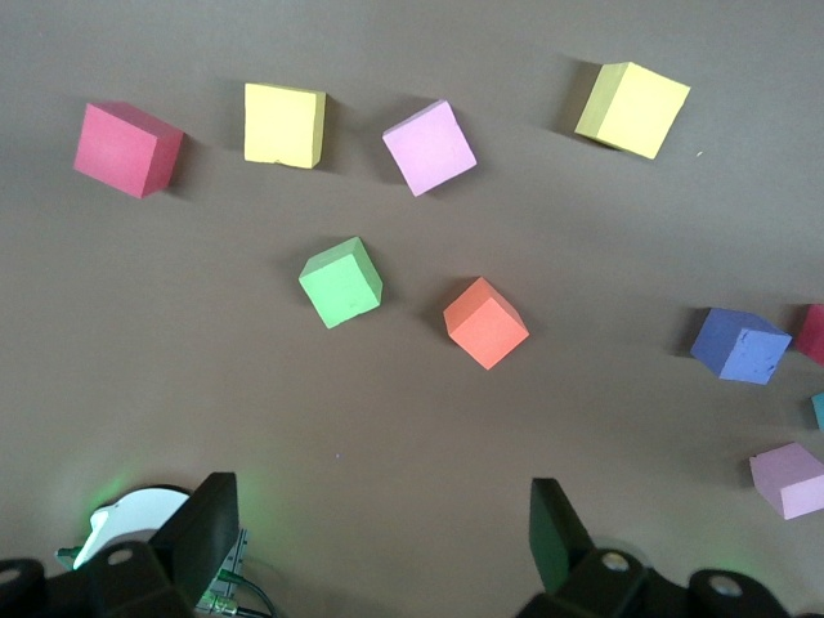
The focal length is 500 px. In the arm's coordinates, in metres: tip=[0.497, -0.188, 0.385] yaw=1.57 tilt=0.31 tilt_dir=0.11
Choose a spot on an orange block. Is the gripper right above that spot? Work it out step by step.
Orange block: pixel (484, 325)
Where the gripper would land: (391, 230)
Gap right in the image ≈ 0.091 m
Gap up in the image ≈ -0.087 m
Image right, in the arm's axes = (cos(yaw), sin(yaw)) = (cos(1.57), sin(1.57)) = (0.001, 1.000)
Image up, in the arm's axes = (-sin(yaw), cos(yaw)) = (-1.000, 0.001)
Move = gap right * image right + gap up * image up = 0.091 * (0.001, 1.000) + (-0.087) * (-1.000, 0.001) = (0.087, 0.091) m
New position = tip + move = (0.497, -0.188) + (0.087, 0.091) = (0.584, -0.097) m
Length of the move = sqrt(0.087^2 + 0.091^2) = 0.126 m
Lined up (within 0.02 m)? 0.126 >= 0.02, so no
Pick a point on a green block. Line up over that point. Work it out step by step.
Green block: pixel (341, 282)
Where the gripper would land: (391, 230)
Gap right in the image ≈ -0.050 m
Gap up in the image ≈ -0.037 m
Image right, in the arm's axes = (cos(yaw), sin(yaw)) = (cos(1.57), sin(1.57)) = (0.001, 1.000)
Image up, in the arm's axes = (-sin(yaw), cos(yaw)) = (-1.000, 0.001)
Move = gap right * image right + gap up * image up = -0.050 * (0.001, 1.000) + (-0.037) * (-1.000, 0.001) = (0.037, -0.050) m
New position = tip + move = (0.497, -0.188) + (0.037, -0.050) = (0.534, -0.238) m
Length of the move = sqrt(0.037^2 + (-0.050)^2) = 0.062 m
Lined up before the move (within 0.02 m)? 0.062 >= 0.02, so no
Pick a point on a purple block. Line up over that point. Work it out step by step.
Purple block: pixel (428, 144)
Where the gripper would land: (391, 230)
Gap right in the image ≈ 0.035 m
Gap up in the image ≈ 0.089 m
Image right, in the arm's axes = (cos(yaw), sin(yaw)) = (cos(1.57), sin(1.57)) = (0.001, 1.000)
Image up, in the arm's axes = (-sin(yaw), cos(yaw)) = (-1.000, 0.001)
Move = gap right * image right + gap up * image up = 0.035 * (0.001, 1.000) + 0.089 * (-1.000, 0.001) = (-0.089, 0.035) m
New position = tip + move = (0.497, -0.188) + (-0.089, 0.035) = (0.408, -0.153) m
Length of the move = sqrt((-0.089)^2 + 0.035^2) = 0.096 m
Lined up before the move (within 0.02 m)? 0.096 >= 0.02, so no
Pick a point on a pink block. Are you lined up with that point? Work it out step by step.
Pink block: pixel (126, 148)
Where the gripper would land: (391, 230)
Gap right in the image ≈ -0.225 m
Gap up in the image ≈ 0.093 m
Image right, in the arm's axes = (cos(yaw), sin(yaw)) = (cos(1.57), sin(1.57)) = (0.001, 1.000)
Image up, in the arm's axes = (-sin(yaw), cos(yaw)) = (-1.000, 0.001)
Move = gap right * image right + gap up * image up = -0.225 * (0.001, 1.000) + 0.093 * (-1.000, 0.001) = (-0.093, -0.225) m
New position = tip + move = (0.497, -0.188) + (-0.093, -0.225) = (0.404, -0.413) m
Length of the move = sqrt((-0.093)^2 + (-0.225)^2) = 0.243 m
Lined up (within 0.02 m)? 0.243 >= 0.02, so no
